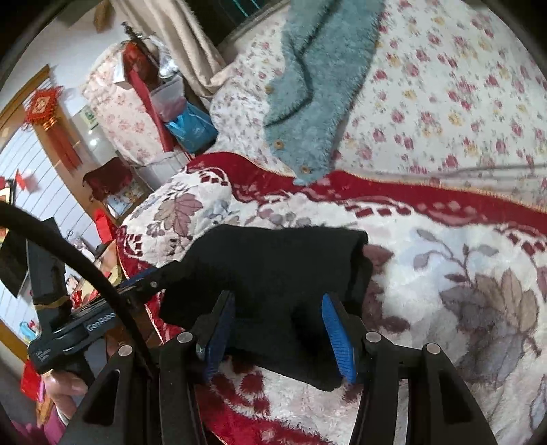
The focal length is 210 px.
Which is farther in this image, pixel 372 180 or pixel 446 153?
pixel 372 180

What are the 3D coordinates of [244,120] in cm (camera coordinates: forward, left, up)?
(65.1, 10.8, 43.1)

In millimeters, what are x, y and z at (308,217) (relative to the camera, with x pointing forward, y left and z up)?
(351, -56, 43)

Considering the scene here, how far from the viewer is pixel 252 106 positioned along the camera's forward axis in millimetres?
614

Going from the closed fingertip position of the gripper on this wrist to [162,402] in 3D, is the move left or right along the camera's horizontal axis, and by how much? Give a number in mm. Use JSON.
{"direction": "left", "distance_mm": 36}

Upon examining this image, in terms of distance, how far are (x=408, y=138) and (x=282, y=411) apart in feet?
1.509

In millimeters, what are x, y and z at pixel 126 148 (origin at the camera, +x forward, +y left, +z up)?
(1189, 1126, 714)

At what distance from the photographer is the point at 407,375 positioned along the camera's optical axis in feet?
0.200

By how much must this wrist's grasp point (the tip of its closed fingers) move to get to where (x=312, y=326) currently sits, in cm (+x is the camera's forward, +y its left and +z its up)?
(2.5, -2.8, -2.9)

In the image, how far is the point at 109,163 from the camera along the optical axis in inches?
42.73

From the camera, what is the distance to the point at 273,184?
1.887 feet

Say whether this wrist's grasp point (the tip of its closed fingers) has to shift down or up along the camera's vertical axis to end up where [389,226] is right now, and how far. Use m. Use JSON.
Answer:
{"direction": "up", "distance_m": 0.060}

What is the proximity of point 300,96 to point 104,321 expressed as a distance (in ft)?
1.803

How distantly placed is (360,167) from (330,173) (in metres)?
0.070

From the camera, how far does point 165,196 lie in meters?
0.604

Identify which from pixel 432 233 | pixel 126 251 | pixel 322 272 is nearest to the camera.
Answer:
pixel 322 272

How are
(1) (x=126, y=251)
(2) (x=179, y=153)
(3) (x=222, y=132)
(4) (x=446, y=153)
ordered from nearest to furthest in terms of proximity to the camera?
(4) (x=446, y=153)
(1) (x=126, y=251)
(3) (x=222, y=132)
(2) (x=179, y=153)

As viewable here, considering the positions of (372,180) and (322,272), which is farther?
(372,180)

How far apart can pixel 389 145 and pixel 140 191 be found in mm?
1539

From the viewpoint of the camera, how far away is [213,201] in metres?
0.567

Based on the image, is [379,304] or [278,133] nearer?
[379,304]

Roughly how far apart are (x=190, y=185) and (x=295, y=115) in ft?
1.220

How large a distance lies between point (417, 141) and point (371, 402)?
1.377 feet

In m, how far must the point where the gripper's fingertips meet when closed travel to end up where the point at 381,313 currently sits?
0.115

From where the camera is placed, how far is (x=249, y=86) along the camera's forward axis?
0.580 metres

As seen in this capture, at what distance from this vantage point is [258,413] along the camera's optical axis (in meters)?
0.156

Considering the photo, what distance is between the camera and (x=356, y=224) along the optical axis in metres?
0.292
